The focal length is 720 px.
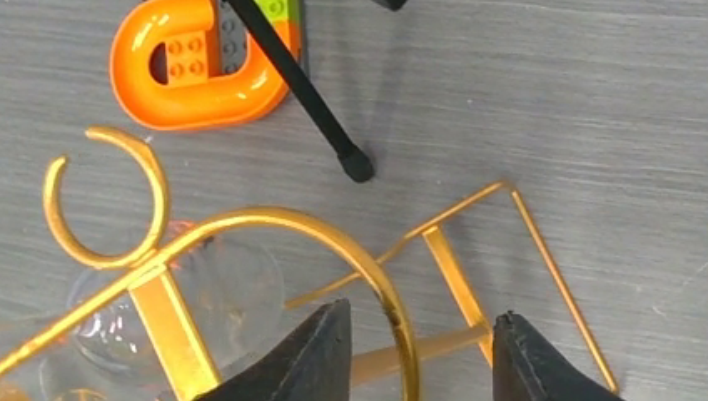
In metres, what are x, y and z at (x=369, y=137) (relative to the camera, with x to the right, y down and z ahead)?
(0.012, -0.043, 0.509)

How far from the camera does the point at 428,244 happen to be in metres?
0.489

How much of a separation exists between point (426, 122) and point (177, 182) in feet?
0.647

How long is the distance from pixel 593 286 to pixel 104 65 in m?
0.405

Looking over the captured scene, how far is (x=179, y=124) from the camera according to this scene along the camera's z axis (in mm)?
532

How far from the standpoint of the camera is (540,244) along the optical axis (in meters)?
0.462

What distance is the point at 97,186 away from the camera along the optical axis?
58.7 cm

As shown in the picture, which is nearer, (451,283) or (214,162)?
(451,283)

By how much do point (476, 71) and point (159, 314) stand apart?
13.90 inches

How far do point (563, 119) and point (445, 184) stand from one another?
8.9 cm

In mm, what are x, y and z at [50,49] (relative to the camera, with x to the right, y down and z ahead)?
(-238, -119, 607)

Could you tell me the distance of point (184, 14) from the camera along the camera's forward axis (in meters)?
0.535

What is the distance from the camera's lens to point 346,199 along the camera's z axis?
0.513 meters

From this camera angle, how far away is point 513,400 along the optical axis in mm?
107

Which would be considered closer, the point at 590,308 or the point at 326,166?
the point at 590,308

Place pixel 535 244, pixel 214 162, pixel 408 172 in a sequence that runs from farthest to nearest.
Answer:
pixel 214 162, pixel 408 172, pixel 535 244

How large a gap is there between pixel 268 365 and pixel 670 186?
15.40 inches

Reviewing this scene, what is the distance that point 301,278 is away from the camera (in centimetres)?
52.2

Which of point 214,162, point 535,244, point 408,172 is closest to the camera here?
point 535,244

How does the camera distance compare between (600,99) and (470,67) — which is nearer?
(600,99)

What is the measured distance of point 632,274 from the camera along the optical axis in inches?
17.40

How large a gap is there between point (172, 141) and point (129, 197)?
0.187 ft

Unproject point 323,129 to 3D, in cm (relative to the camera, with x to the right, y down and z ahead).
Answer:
(-1.8, -4.5, 47.2)
